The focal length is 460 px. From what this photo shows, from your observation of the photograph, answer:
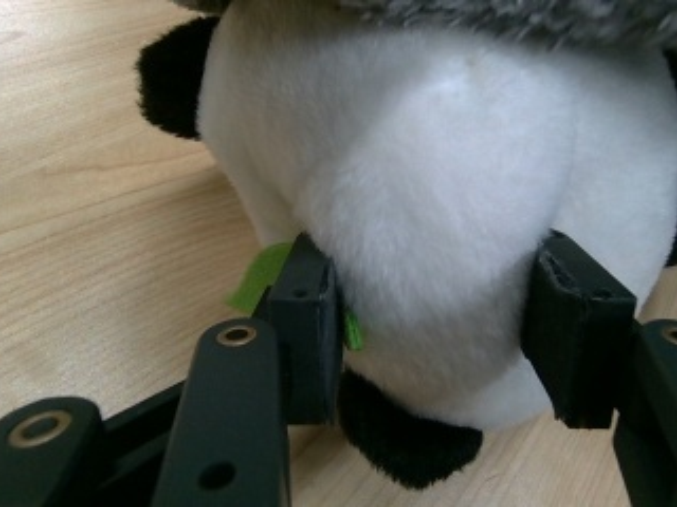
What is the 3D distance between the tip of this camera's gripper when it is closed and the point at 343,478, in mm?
66

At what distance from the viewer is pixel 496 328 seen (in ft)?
0.27

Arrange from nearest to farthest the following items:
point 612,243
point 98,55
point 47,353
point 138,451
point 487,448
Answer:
point 138,451 < point 612,243 < point 47,353 < point 487,448 < point 98,55

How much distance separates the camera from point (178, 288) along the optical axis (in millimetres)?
148

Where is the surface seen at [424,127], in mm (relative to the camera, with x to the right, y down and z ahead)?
(16, -23, 84)

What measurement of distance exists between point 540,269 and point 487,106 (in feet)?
0.11

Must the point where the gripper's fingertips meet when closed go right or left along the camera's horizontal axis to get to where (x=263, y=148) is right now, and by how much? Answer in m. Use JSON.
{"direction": "left", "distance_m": 0.036}

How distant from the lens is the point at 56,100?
0.17 meters

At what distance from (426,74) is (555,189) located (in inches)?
1.28

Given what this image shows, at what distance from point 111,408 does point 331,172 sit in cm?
9.1

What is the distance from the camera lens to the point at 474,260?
0.256 ft

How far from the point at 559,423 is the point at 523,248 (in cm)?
11.7

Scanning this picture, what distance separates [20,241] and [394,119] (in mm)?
118

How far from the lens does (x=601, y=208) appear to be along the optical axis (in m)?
0.09

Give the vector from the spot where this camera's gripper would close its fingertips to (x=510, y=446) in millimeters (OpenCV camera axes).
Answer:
(40, 60, 43)

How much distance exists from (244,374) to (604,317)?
0.165 feet

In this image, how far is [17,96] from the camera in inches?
6.44

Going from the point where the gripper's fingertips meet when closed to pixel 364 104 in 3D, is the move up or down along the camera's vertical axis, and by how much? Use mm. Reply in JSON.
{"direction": "up", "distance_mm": 36}

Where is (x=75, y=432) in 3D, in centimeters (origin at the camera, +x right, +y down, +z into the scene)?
(-3.1, 2.1, 5.8)

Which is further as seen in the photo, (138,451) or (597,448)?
(597,448)

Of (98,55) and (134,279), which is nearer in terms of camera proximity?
(134,279)

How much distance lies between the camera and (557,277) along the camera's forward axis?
0.240ft

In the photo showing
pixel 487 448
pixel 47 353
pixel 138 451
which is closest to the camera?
pixel 138 451

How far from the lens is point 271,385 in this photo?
6.0 centimetres

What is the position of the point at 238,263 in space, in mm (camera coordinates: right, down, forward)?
(-33, 3, 158)

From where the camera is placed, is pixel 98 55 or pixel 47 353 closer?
pixel 47 353

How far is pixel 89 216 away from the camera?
0.494 ft
